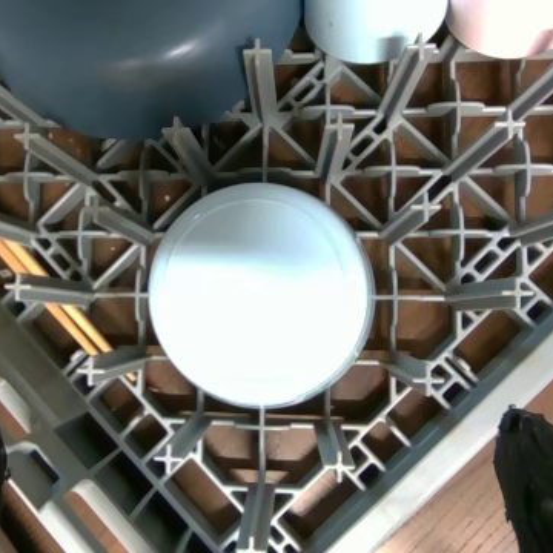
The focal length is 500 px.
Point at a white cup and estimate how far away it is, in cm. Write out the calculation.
Pixel: (361, 29)
Edges: (307, 31), (435, 31)
Size in the image = 435 - 307 = 128 px
Real size ≈ 6.5 cm
Distance = focal length · real size / size in the image = 500 · 6.5 / 128 = 25.4 cm
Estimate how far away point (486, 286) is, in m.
0.256
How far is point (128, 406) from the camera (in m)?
0.312
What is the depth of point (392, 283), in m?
0.292
